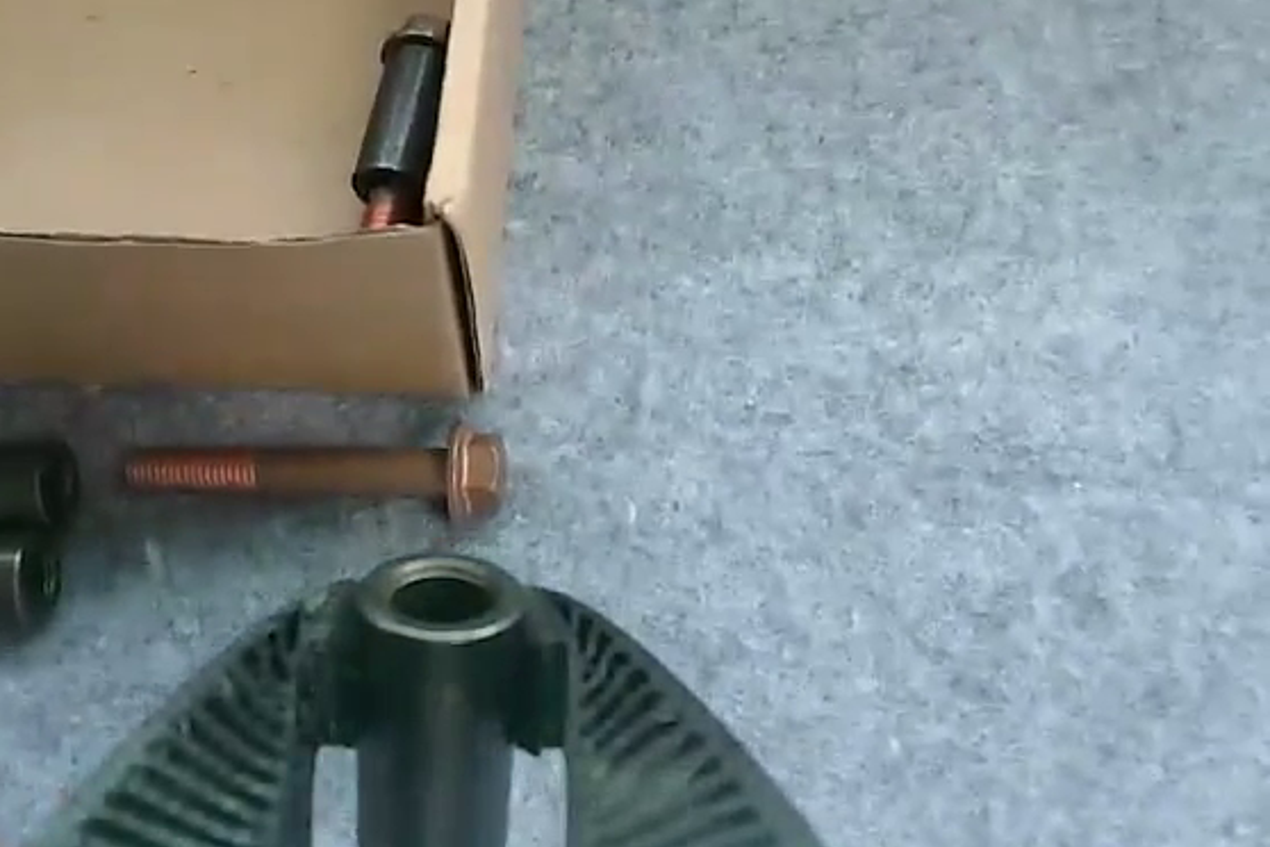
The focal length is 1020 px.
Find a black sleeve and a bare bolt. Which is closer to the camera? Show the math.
Black sleeve: at (419, 759), depth ≈ 11.3 cm
Bare bolt: at (312, 474), depth ≈ 19.7 cm
Depths: 11.3 < 19.7
Answer: black sleeve
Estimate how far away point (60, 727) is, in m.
0.195
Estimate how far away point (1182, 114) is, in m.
0.236
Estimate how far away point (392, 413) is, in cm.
21.4
